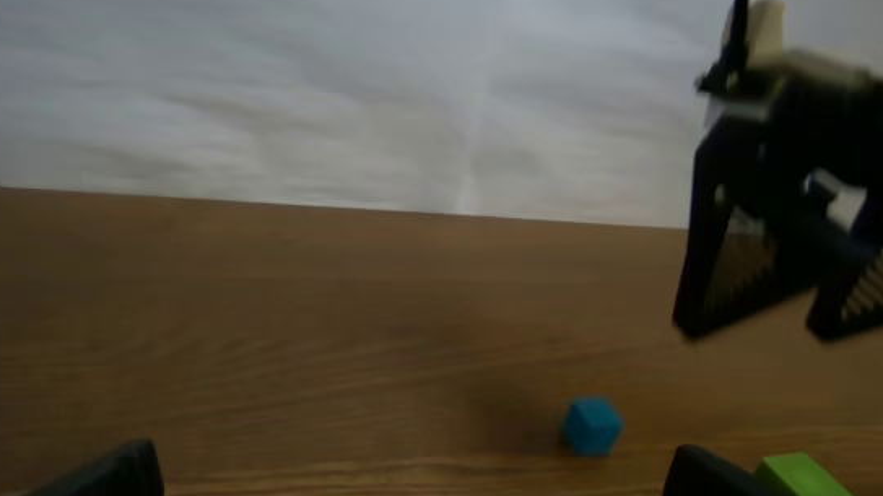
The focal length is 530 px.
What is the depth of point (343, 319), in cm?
44.1
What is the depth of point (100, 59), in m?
0.506
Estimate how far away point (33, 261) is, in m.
0.439
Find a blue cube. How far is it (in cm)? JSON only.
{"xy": [592, 426], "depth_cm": 34.2}
